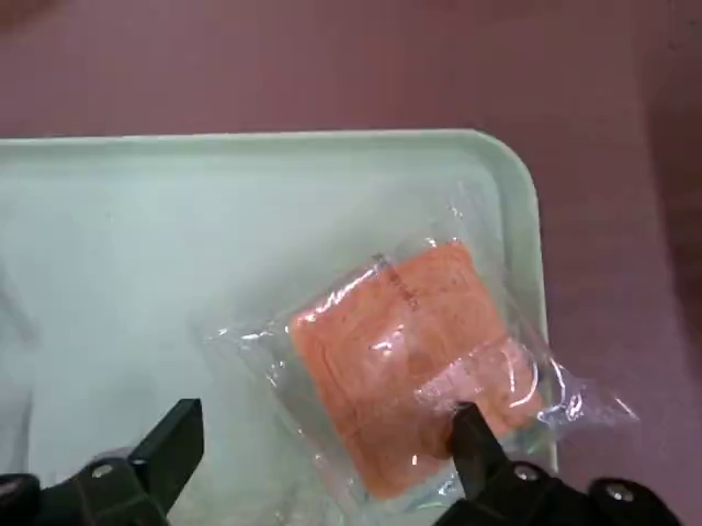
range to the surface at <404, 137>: 198 millimetres
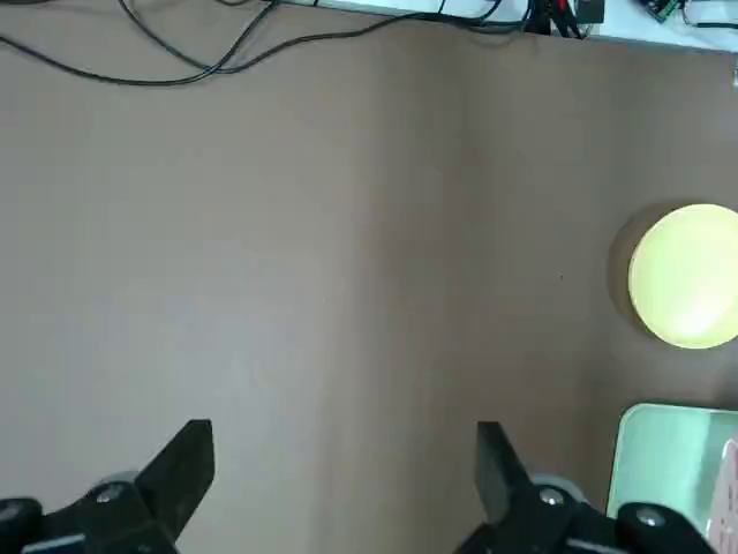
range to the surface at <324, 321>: 559 millimetres
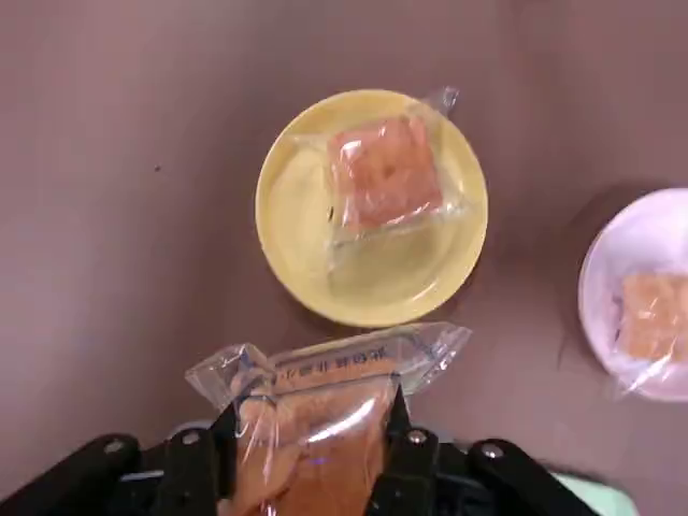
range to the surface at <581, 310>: 360 millimetres
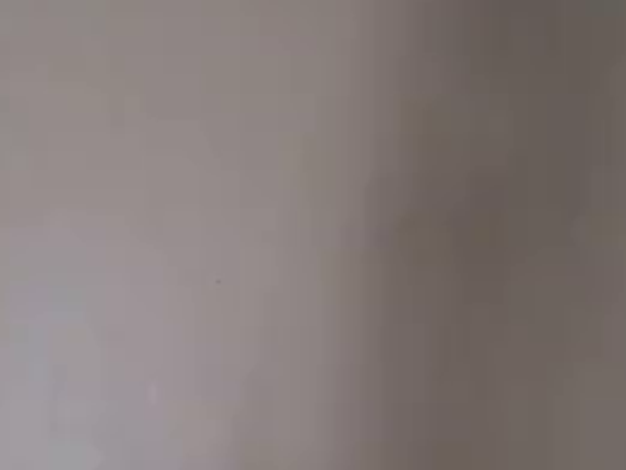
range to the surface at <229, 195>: 552 millimetres
